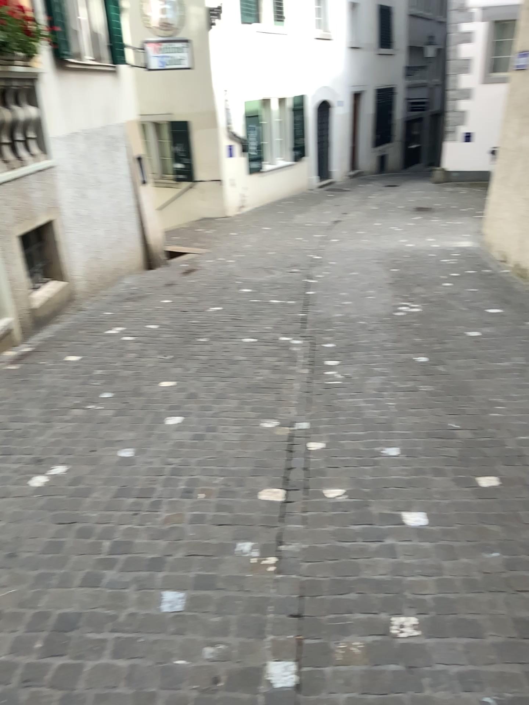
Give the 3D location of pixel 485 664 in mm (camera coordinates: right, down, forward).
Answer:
(681, 981, 1798)

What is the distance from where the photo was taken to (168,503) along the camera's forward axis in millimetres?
2752

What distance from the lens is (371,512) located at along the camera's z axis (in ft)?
8.65

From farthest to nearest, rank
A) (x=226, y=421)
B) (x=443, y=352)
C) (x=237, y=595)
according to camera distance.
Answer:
(x=443, y=352) → (x=226, y=421) → (x=237, y=595)

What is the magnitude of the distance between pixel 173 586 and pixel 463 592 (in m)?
1.06

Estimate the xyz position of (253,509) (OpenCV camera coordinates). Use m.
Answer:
(-0.05, 0.76, 2.70)

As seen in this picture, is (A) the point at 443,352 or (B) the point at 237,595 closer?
(B) the point at 237,595

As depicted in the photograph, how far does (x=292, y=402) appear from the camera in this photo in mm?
3914

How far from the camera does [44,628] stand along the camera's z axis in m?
2.01

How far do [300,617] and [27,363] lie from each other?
349 cm

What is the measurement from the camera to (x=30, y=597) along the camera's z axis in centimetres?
215

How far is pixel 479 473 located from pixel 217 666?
1664 mm

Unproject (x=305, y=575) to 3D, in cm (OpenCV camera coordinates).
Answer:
(16, 89, 225)

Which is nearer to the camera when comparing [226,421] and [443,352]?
[226,421]

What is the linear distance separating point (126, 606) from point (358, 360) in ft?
9.60

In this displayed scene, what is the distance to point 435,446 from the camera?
321cm

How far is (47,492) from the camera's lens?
2.84m

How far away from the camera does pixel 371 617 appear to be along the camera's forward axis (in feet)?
6.62

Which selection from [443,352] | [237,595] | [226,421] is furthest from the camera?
[443,352]

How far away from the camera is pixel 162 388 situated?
4184mm

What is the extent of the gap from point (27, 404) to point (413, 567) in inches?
108

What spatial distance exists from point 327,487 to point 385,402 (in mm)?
1124
